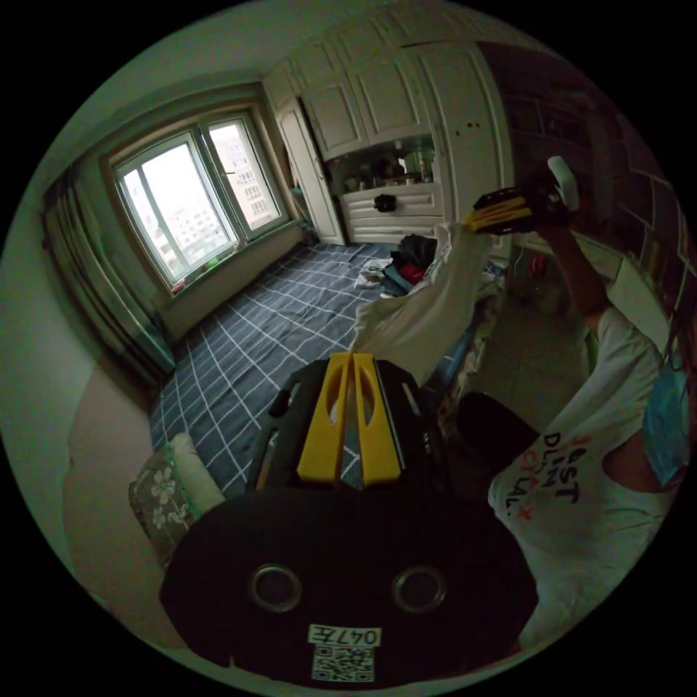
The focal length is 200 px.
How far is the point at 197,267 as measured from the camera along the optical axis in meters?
1.836

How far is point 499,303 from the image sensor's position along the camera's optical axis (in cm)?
111.2

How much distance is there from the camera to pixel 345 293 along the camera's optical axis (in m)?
1.568

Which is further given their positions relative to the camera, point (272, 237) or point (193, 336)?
point (272, 237)

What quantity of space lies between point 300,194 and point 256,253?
3.059ft

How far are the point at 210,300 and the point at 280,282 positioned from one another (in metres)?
0.851

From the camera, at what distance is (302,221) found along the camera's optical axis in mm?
2353

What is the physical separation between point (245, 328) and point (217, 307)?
0.833 meters

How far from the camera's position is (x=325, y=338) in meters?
1.275

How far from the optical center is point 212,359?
1.435 meters

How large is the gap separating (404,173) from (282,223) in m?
1.695

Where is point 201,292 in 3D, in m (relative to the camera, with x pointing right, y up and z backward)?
(-1.635, 0.666, -1.826)

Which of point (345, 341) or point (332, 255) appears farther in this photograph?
point (332, 255)

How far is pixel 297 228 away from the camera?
2384 mm

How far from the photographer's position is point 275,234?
86.95 inches

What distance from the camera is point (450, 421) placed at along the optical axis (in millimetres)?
764

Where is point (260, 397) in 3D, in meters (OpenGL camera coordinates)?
(-0.503, -0.241, -1.056)

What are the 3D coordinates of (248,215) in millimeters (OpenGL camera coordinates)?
(-1304, 1763, -2060)

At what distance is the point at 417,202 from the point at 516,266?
988 millimetres

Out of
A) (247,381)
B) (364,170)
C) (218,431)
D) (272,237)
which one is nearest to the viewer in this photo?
(218,431)

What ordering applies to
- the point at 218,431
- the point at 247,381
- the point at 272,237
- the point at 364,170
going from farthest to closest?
1. the point at 272,237
2. the point at 364,170
3. the point at 247,381
4. the point at 218,431

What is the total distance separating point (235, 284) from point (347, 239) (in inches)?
55.45

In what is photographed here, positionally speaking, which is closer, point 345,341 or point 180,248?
point 345,341
